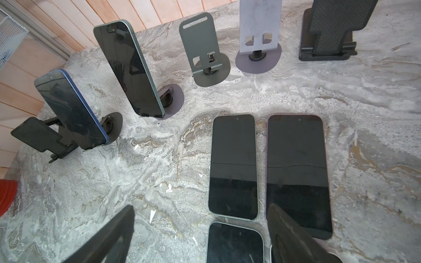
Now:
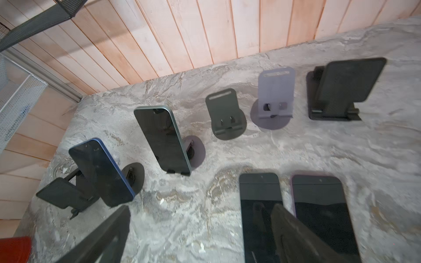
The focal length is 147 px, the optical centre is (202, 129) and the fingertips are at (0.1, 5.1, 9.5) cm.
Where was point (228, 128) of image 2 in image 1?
[207, 69]
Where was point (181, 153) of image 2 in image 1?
[151, 89]
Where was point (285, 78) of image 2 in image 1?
[270, 3]
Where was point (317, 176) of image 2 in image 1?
[296, 116]
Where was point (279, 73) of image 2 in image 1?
out of view
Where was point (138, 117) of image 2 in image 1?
[99, 42]
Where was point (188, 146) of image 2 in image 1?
[165, 91]
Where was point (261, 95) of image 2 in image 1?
[244, 27]
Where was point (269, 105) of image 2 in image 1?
[252, 39]
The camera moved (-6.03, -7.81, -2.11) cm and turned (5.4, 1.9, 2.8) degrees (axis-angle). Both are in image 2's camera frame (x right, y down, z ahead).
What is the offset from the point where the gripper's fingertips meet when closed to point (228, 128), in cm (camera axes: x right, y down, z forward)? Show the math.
Match in image 1: (207, 69)
Lens distortion: small, but non-square pixels can throw off triangulation
Depth ≈ 31.4 cm
Right of the camera ≈ 5.7 cm
Down from the camera ≈ -0.3 cm
Offset = (right, down, depth) - fingertips = (5.7, -0.3, 31.4) - (0.1, 5.1, 9.5) = (5.6, -5.4, 21.9) cm
Would closing now pinch that exact spot? no
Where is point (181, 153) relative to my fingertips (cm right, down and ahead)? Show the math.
Match in image 1: (151, 89)
Lens distortion: small, but non-square pixels can throw off triangulation
Depth ≈ 26.8 cm
Right of the camera ≈ -3.7 cm
Down from the camera ≈ 4.0 cm
Offset = (right, down, depth) - fingertips = (-3.7, 4.0, 26.8) - (0.1, 5.1, 9.5) = (-3.8, -1.1, 17.3) cm
Would closing now pinch that exact spot? no
